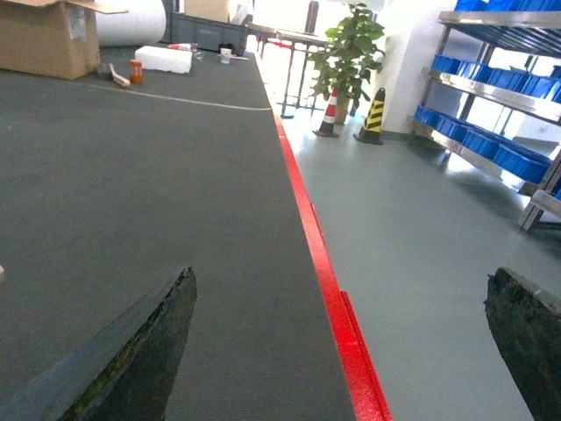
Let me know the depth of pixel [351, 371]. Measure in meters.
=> 0.374 m
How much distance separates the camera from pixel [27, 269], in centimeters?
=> 42.7 cm
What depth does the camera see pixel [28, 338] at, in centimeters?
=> 34.6 cm
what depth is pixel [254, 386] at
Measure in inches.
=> 13.4 in
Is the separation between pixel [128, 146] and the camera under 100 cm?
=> yes
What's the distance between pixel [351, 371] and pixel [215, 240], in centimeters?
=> 28.3 cm
